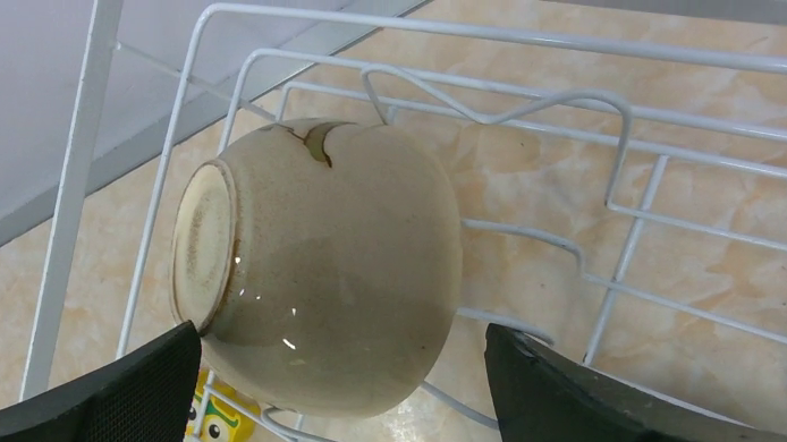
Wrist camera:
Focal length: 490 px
**Question:** how far till the fingertips are even with the beige bowl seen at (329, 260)
(Unit: inches) Tell me briefly.
**Answer:** Approx. 0.3in.

